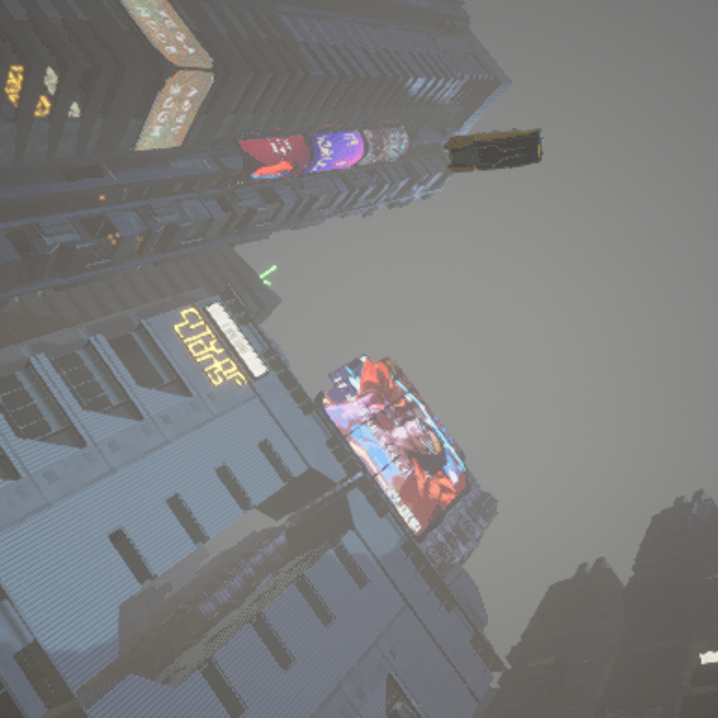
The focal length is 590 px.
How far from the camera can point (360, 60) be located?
76.3 m

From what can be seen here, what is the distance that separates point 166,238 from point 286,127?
69.5ft

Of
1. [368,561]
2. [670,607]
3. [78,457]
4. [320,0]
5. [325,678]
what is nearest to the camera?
[78,457]

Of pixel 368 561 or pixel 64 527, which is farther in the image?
pixel 368 561

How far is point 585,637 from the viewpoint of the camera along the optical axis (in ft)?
238

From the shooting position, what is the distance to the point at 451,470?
7370 centimetres

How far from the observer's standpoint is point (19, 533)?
38256 millimetres

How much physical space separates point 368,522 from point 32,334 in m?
42.6

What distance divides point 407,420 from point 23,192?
4729 cm

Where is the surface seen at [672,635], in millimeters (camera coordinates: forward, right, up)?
(64017, 32262, -29262)

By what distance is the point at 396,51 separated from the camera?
8587 centimetres

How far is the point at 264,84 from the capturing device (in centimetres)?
6286

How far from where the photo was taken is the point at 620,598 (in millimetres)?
78068

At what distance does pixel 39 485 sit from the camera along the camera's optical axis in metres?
41.1

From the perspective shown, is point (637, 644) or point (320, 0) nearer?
point (637, 644)

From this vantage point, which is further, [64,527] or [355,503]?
[355,503]

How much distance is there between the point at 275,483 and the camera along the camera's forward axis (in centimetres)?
5556

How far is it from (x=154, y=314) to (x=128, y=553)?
89.7 ft

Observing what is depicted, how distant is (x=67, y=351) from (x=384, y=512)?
1424 inches

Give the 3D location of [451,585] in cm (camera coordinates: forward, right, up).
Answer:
(6762, 1043, -2631)

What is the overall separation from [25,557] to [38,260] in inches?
950

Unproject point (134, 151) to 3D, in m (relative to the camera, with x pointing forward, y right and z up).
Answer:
(54.96, -20.80, 18.69)

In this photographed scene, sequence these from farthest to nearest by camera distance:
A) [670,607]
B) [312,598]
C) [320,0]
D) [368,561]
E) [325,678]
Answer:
[320,0] > [670,607] > [368,561] > [312,598] > [325,678]
